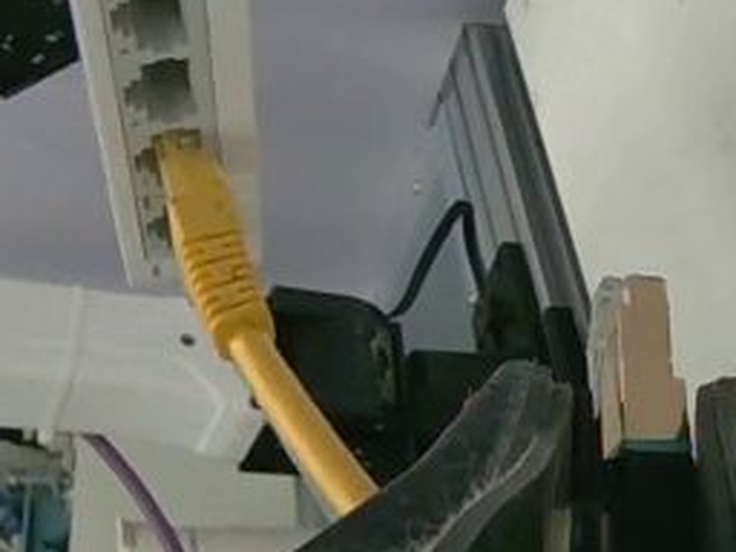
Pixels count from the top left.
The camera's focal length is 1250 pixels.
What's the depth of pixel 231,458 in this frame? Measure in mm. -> 603 mm, roughly.
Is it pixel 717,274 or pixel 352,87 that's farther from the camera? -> Pixel 352,87 sits farther back.
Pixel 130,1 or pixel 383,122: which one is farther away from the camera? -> Pixel 383,122.
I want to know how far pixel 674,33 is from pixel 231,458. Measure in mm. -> That's roughly 280 mm.
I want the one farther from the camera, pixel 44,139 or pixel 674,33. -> Pixel 44,139 is farther.
